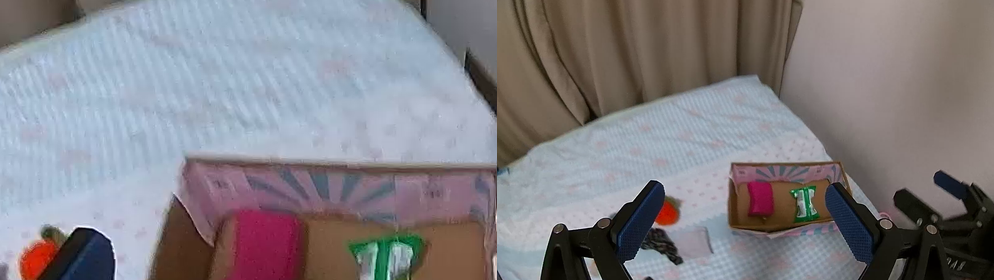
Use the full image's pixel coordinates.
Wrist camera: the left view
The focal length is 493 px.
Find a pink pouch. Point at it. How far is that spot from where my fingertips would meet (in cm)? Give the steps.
Where the fingertips would meet: pixel (319, 230), depth ~ 12.9 cm
Pink pouch: pixel (261, 257), depth ~ 46.2 cm
Forward = object depth - fingertip depth = 46.2 - 12.9 = 33.3 cm
Right of the fingertips ~ -5.4 cm
Down from the fingertips ~ 12.3 cm
Distance = sqrt(forward**2 + right**2 + down**2) = sqrt(33.3**2 + (-5.4)**2 + 12.3**2) = 35.9 cm
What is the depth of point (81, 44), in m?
0.751
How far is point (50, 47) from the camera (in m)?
0.764
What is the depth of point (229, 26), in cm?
74.5
